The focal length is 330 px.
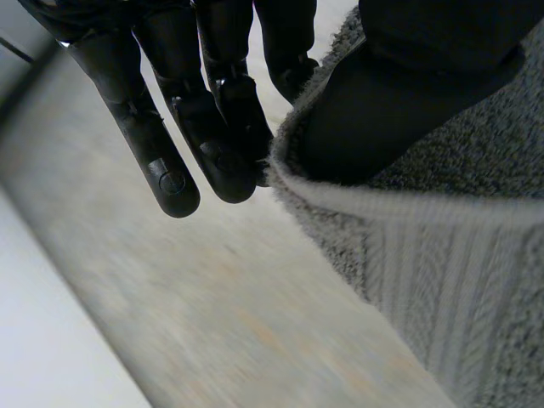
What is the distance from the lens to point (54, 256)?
2.592ft

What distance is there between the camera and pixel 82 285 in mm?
725

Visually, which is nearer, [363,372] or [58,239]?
[363,372]

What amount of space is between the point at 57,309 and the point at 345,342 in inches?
23.65

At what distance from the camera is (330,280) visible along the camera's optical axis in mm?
529

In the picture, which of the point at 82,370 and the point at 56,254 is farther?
the point at 56,254

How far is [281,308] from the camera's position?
0.54 meters

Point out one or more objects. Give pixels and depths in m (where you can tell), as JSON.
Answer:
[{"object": "grey wall", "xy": [212, 323], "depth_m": 0.580}, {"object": "towel", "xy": [442, 246]}]

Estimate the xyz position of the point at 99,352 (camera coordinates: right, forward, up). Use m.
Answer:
(-0.343, 0.656, -0.289)

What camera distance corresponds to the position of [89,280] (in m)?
0.72

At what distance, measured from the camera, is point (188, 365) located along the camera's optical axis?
571 mm

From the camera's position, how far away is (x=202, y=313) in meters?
0.59

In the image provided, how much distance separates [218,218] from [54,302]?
1.339 ft

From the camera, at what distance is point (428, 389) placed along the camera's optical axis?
17.04 inches

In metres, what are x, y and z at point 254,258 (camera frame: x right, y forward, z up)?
(-0.032, 0.591, -0.092)

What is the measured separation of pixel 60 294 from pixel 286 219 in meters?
0.54

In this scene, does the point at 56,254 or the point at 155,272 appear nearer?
the point at 155,272

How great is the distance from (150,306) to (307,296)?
315 mm
